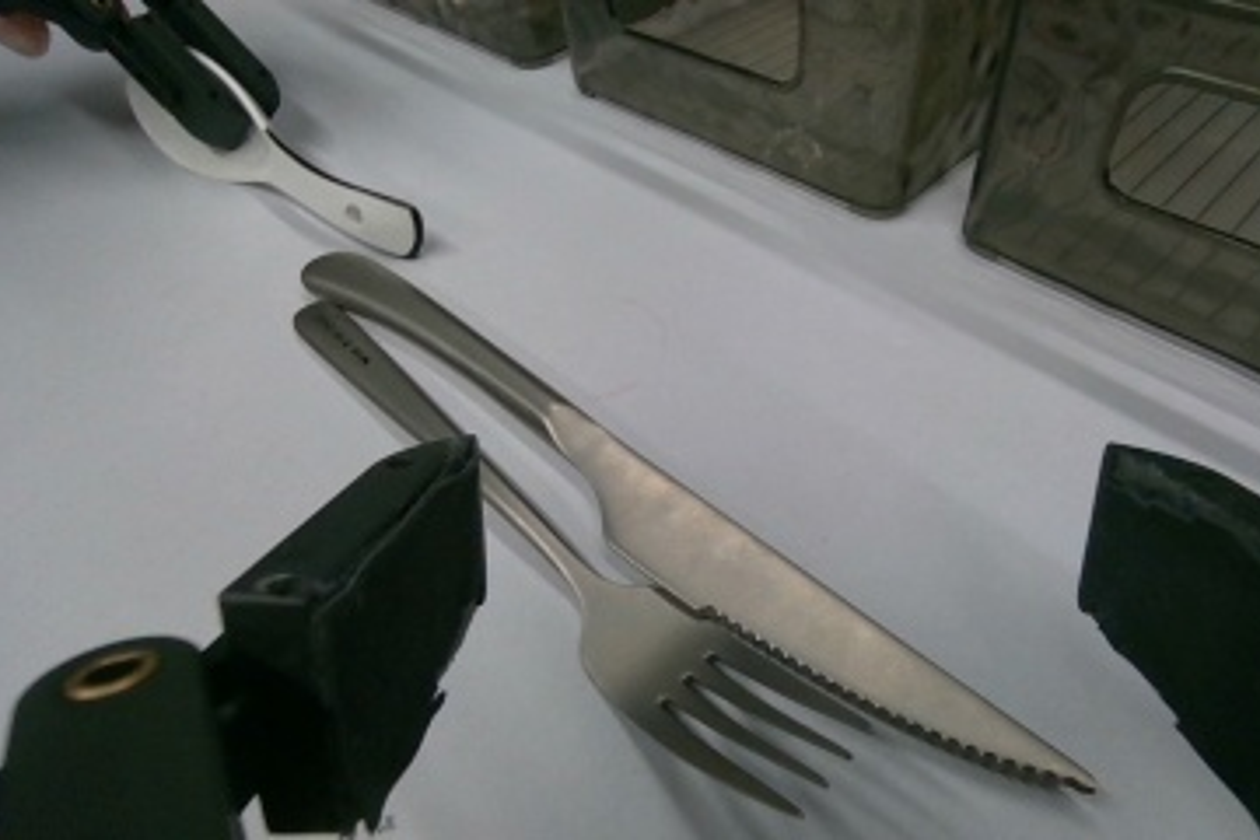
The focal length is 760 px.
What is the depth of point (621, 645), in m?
0.144
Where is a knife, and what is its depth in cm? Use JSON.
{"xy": [666, 533], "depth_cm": 16.0}
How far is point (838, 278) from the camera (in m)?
0.214
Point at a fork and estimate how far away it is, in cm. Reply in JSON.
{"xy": [666, 659], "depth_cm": 14.1}
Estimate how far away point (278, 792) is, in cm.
6.3
